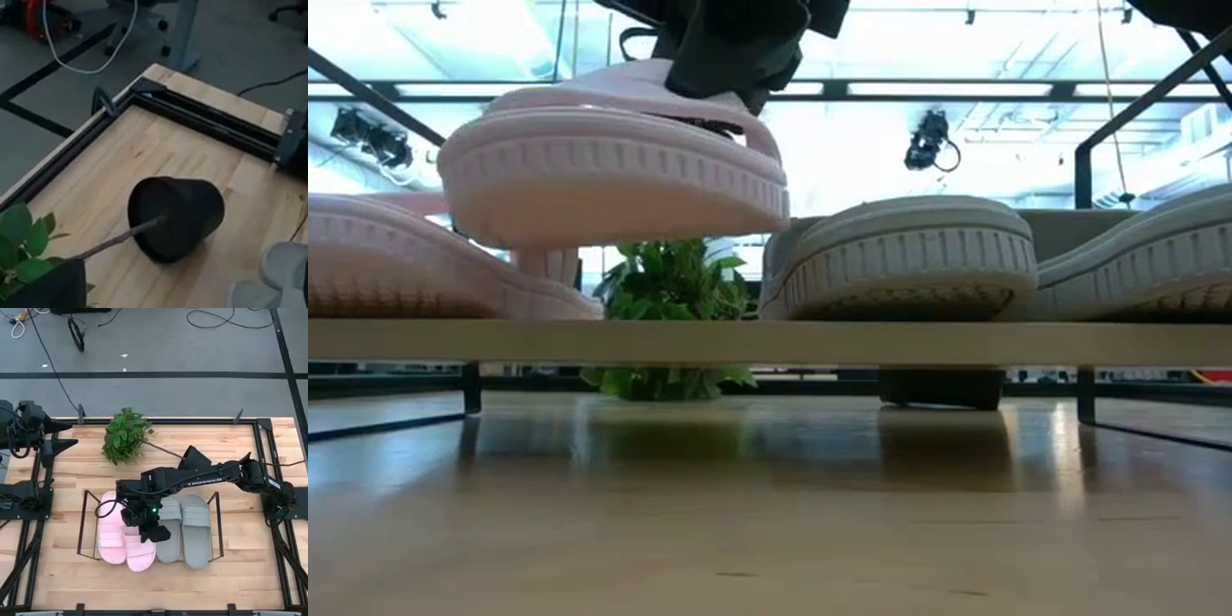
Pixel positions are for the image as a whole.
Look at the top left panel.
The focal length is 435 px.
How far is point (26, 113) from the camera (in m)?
2.199
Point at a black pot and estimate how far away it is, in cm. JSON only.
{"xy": [176, 217], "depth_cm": 58.5}
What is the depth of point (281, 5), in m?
3.970
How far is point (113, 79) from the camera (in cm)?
257.1
